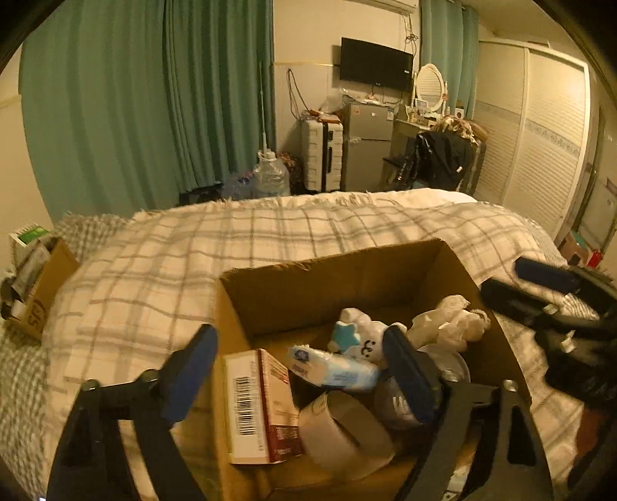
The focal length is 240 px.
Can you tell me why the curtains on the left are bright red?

The curtains on the left aren't red; they're a green-teal colour.

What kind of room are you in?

A bedroom, by the look of it.

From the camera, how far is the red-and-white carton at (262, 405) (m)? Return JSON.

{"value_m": 0.117}

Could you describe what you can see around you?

In front of me is an open cardboard box holding a mix of items, resting on a checked cover. Behind it I can see a suitcase, a small fridge, a wall-mounted screen and a dressing area with an oval mirror. Long curtains hang at the back, and there is a pale wardrobe on the right.

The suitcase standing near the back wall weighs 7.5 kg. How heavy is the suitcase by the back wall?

The suitcase weighs 7.5 kg.

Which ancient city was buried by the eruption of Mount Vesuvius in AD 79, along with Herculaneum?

Pompeii was buried by that eruption along with Herculaneum.

